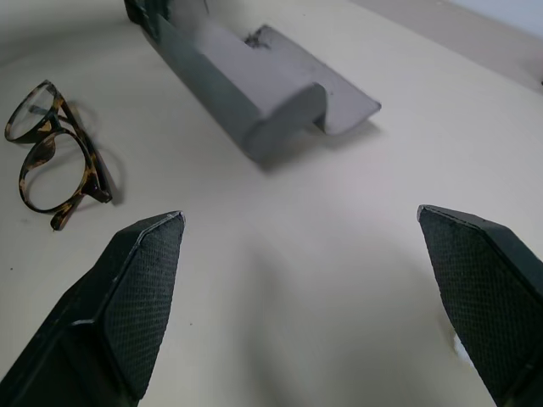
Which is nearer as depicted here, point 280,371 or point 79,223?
point 280,371

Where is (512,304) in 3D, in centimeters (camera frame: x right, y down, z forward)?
(4.6, 1.9, 6.3)

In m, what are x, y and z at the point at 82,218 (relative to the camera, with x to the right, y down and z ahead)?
(-0.106, 0.009, 0.189)

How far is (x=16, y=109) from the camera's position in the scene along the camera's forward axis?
243 millimetres

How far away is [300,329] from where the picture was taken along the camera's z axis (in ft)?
0.504

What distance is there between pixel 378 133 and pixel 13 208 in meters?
0.250

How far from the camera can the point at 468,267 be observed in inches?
3.01

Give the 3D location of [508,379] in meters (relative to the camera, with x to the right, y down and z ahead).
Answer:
(0.046, 0.034, 0.064)

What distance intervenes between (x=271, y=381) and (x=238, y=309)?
0.034 meters

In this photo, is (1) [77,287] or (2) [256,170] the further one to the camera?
(2) [256,170]

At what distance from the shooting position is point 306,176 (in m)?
0.223

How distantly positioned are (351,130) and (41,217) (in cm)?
21.7

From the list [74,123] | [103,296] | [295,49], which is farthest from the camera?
[295,49]

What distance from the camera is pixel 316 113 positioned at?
232 mm

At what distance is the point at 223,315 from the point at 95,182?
0.103m

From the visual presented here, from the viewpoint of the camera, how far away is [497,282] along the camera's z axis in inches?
2.62

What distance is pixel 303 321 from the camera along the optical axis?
15.6 cm

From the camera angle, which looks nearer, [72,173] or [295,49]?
[72,173]

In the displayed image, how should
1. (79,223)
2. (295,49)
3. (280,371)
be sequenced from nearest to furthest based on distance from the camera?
(280,371)
(79,223)
(295,49)

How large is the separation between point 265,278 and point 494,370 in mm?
112

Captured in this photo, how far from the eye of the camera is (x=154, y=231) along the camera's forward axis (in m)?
0.081

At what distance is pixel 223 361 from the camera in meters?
0.139

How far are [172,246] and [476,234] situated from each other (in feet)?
0.248
